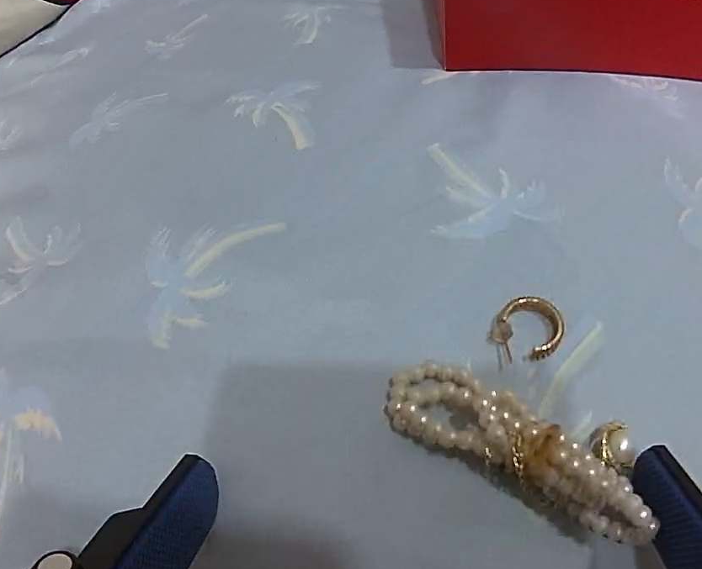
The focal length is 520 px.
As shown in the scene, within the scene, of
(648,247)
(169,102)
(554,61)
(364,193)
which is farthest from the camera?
(169,102)

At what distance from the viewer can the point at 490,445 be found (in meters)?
0.109

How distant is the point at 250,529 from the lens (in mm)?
109

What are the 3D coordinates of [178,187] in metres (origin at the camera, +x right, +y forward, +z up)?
(-0.065, 0.184, 0.036)

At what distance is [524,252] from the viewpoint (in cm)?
14.7

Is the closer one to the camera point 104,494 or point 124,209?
point 104,494

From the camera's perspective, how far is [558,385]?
0.120 m

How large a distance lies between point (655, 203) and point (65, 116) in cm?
28.1

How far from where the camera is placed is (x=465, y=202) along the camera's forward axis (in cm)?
16.1

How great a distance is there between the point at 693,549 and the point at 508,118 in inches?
6.45

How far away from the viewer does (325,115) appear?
0.201 meters

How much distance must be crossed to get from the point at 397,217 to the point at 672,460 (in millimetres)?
106

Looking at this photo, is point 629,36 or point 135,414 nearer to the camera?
point 135,414

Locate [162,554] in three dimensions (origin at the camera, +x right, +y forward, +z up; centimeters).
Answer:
(-3.8, 8.6, -5.1)

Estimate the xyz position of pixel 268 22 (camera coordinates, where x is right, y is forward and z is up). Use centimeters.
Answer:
(-5.1, 27.0, 15.1)

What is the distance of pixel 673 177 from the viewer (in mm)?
160

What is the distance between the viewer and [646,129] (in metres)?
0.178

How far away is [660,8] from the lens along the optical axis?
0.556 feet

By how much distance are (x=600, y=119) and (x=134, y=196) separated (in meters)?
0.185

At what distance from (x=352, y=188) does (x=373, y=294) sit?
45 millimetres

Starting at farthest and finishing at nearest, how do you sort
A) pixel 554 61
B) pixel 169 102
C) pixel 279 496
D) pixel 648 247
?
pixel 169 102, pixel 554 61, pixel 648 247, pixel 279 496

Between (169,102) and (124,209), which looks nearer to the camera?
(124,209)

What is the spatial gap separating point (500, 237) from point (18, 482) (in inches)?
6.41
